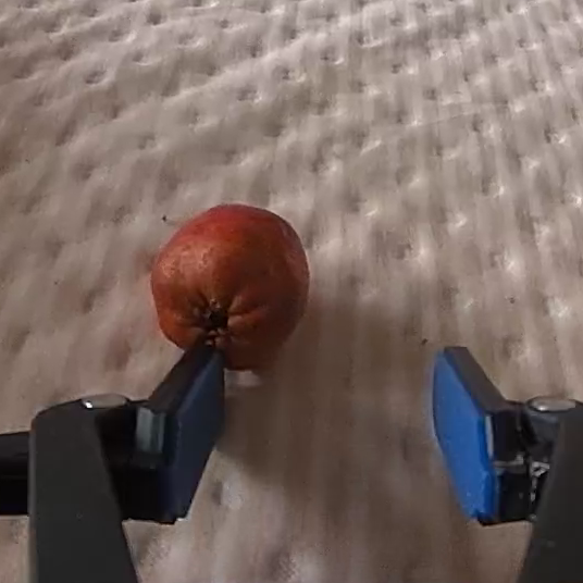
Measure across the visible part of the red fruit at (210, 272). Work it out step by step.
Real size ≈ 3.1 cm
Edge pixels: (160, 250), (304, 315)
Size in pixels = sqrt((304 - 160)^2 + (315 - 250)^2) = 158 px
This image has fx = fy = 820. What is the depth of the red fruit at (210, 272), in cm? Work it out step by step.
Distance = focal length * real size / size in pixels = 820 * 3.1 / 158 = 16.1 cm
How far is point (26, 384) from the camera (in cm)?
16.1
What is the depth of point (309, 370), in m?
0.175
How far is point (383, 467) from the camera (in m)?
0.158
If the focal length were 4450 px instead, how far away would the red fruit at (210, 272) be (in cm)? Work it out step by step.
Distance = focal length * real size / size in pixels = 4450 * 3.1 / 158 = 87.3 cm
